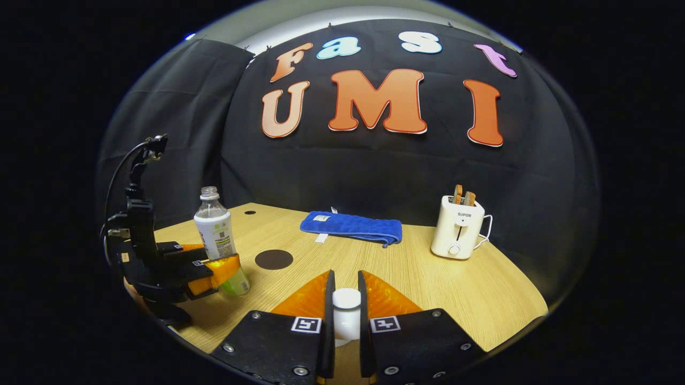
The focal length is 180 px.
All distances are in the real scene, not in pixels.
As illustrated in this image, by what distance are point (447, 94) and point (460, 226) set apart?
0.47 meters

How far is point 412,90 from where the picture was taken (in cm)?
42.9

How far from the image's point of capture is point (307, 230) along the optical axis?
0.53 meters

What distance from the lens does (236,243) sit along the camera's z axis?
40.5 cm

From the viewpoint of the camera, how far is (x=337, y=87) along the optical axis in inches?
20.62

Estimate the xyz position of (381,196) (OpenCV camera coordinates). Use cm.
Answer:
(13.2, -0.1, 58.1)

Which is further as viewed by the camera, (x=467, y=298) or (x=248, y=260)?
(x=248, y=260)

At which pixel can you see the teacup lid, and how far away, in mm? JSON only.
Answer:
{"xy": [346, 309], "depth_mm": 90}

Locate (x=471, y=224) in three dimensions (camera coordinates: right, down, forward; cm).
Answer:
(29.0, 7.2, 30.5)

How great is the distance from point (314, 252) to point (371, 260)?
141 mm

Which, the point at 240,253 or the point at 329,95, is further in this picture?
the point at 329,95

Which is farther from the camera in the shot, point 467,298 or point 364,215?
point 364,215

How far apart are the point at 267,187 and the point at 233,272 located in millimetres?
632

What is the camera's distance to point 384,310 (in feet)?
0.26

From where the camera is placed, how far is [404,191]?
54.7cm

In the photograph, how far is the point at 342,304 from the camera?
94 mm

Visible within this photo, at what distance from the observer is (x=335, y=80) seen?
1.705 feet

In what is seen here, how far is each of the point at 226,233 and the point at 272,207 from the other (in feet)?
1.97
